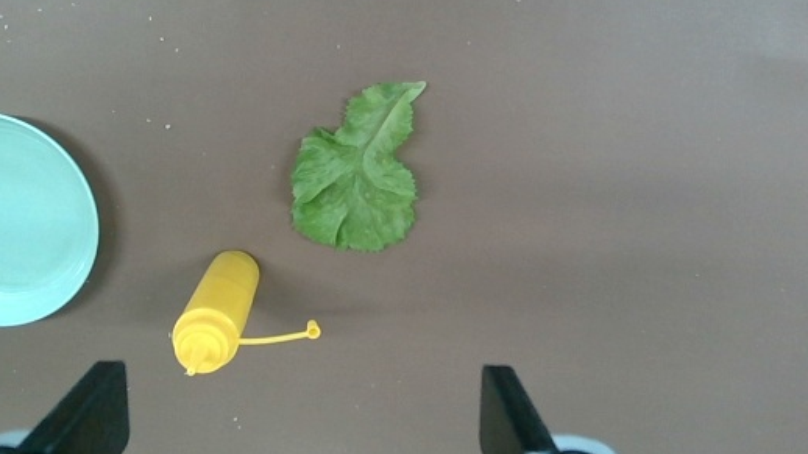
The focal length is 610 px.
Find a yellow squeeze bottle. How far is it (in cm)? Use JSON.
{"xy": [209, 328], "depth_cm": 42.2}
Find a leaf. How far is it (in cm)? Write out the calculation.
Position in the image: (354, 192)
Edges: (349, 249), (361, 94)
Apparent size = sqrt((361 - 349)^2 + (249 - 94)^2) = 155 px
Actual size: about 14.3 cm
Depth = focal length * actual size / apparent size = 610 * 14.3 / 155 = 56.3 cm
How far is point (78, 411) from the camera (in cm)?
12.4
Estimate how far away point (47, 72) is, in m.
0.535
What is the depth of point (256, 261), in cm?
56.6
